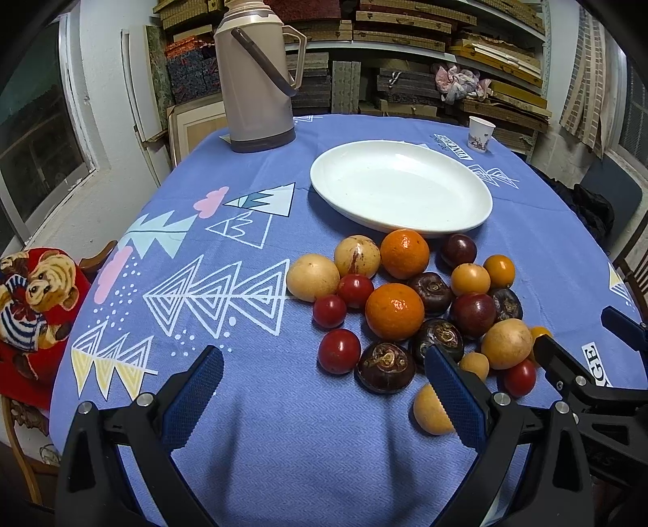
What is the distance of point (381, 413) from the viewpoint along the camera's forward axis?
0.508 feet

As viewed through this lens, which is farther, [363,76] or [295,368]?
[363,76]

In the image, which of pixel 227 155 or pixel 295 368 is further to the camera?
pixel 227 155

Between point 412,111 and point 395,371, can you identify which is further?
point 412,111

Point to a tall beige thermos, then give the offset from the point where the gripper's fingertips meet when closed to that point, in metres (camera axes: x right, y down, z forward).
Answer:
(257, 77), offset (-0.132, -0.423, 0.230)

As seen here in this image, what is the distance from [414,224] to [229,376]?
252 mm

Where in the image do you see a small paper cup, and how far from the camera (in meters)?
[481,134], 0.454 meters

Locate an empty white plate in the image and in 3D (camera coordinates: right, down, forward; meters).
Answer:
(446, 211), at (0.163, -0.087, 0.300)

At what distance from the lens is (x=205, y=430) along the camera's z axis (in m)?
0.145

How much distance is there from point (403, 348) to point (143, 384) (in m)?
0.225

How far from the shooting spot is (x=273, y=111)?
0.433 metres

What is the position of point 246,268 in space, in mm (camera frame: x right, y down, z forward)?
(-82, -7, 252)

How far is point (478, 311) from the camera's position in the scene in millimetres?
168

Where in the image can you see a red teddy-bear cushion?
[33, 316]

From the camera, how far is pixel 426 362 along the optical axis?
4.33 inches

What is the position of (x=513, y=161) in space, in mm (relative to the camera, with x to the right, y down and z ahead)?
(495, -300, 464)

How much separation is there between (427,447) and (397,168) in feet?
1.279

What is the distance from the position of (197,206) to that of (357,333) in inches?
12.15

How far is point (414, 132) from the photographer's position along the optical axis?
55.4cm

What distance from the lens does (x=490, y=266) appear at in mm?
208

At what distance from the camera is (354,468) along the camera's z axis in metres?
0.129
